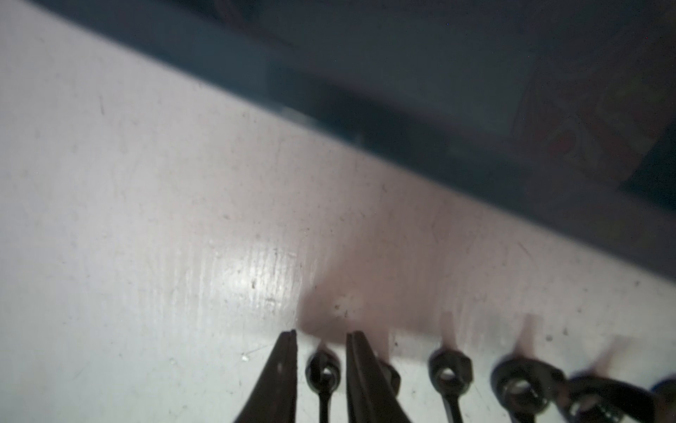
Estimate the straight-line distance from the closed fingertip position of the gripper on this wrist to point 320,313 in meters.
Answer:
0.014

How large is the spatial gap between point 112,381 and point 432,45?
0.209 meters

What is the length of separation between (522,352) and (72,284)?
0.209m

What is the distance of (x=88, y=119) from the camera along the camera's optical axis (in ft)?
0.320

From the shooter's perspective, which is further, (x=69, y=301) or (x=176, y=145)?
(x=69, y=301)

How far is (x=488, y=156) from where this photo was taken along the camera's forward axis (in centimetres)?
8.6

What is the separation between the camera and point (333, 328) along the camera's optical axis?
107mm

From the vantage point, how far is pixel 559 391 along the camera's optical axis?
0.095 meters

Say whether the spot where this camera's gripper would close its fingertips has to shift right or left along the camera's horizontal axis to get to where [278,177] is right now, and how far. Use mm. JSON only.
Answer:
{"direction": "left", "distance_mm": 20}

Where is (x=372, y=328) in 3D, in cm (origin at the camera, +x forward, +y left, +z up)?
(10.5, -2.1, -4.9)

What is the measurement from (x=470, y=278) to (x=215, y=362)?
124 millimetres

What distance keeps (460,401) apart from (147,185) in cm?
16.5

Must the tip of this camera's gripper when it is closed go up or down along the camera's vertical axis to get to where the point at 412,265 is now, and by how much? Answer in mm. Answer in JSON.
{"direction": "up", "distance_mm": 30}

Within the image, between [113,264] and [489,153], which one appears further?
[113,264]

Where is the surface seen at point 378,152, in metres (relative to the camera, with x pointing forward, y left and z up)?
(0.090, -0.020, 0.021)

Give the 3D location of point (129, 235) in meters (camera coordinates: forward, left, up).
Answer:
(0.107, 0.089, -0.010)

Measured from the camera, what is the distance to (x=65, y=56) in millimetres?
94

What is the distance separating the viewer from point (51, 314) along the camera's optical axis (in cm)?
12.0

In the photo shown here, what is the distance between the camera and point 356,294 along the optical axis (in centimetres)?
10.3

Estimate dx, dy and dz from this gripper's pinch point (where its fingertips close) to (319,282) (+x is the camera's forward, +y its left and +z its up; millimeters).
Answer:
(9, 4, 21)

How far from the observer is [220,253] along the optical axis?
10.6cm

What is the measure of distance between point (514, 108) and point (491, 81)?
0.039 ft

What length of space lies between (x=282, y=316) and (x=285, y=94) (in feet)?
0.290

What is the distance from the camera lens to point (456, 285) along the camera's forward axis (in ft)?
0.320
